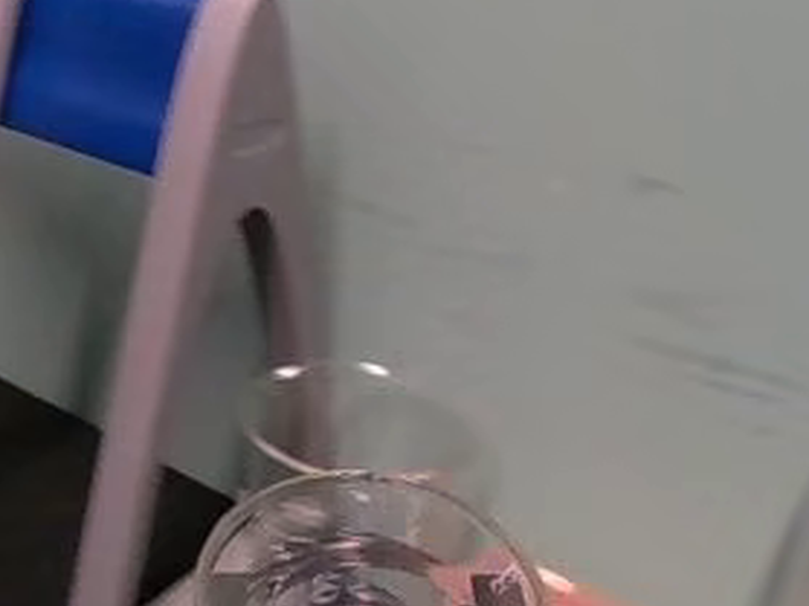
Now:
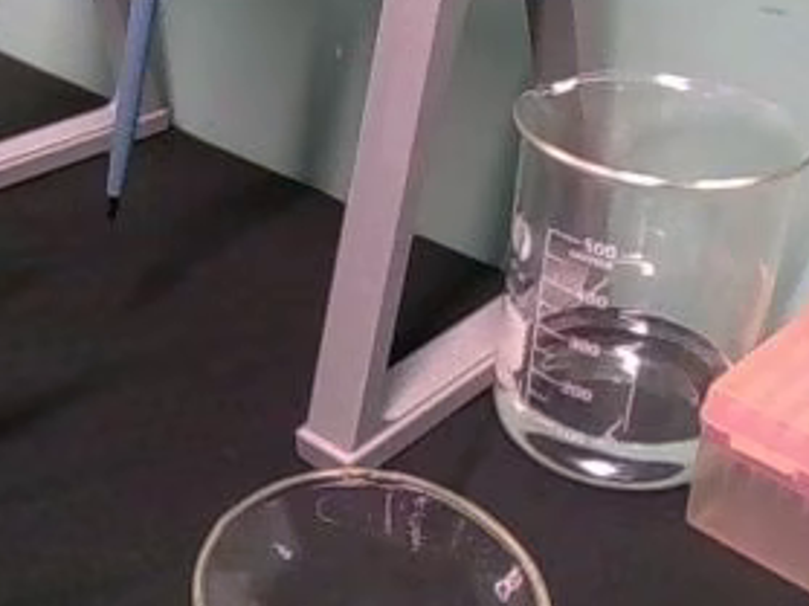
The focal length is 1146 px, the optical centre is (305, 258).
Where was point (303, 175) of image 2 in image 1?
[76, 408]
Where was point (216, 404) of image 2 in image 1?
out of view
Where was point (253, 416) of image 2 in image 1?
out of view
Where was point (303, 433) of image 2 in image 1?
out of view
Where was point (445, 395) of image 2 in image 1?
out of view
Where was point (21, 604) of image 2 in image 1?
out of view
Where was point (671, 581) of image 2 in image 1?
out of view
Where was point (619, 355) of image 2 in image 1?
out of view
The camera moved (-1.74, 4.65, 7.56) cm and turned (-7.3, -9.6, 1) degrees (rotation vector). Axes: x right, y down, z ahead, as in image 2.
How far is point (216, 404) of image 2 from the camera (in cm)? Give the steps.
In image 1: out of view, so can't triangulate
Estimated depth ≈ 42.4 cm
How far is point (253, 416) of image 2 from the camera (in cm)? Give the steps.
In image 1: out of view, so can't triangulate
Estimated depth ≈ 41.9 cm
